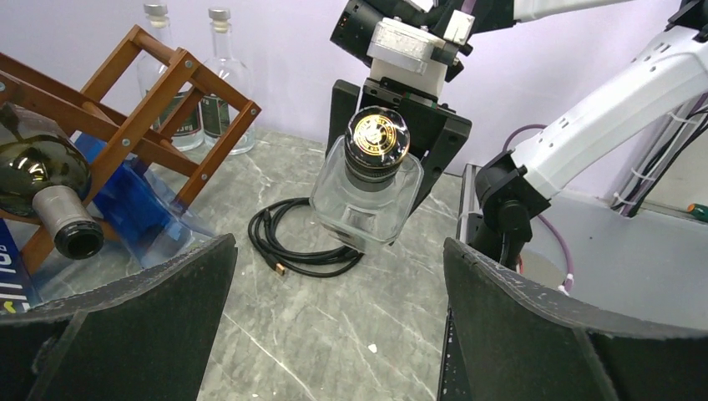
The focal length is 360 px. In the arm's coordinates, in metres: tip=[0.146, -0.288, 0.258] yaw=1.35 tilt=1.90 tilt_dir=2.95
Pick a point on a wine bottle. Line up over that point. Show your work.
Wine bottle: at (45, 171)
Where the gripper would land: below the image
Gap right in the image ~ -0.244 m
Gap up in the image ~ 0.144 m
Image right, in the arm's axes = (cos(yaw), sin(yaw)) = (cos(1.35), sin(1.35)) = (0.219, 0.976)
Image up, in the arm's axes = (-sin(yaw), cos(yaw)) = (-0.976, 0.219)
Move = gap right * image right + gap up * image up = -0.244 * (0.219, 0.976) + 0.144 * (-0.976, 0.219) = (-0.194, -0.207) m
Goal = tip + move = (0.146, -0.288) + (-0.194, -0.207) = (-0.048, -0.495) m
Distance to move = sqrt((-0.194)**2 + (-0.207)**2) = 0.284 m
Lined up to begin with (within 0.02 m)? 0.284 >= 0.02, so no
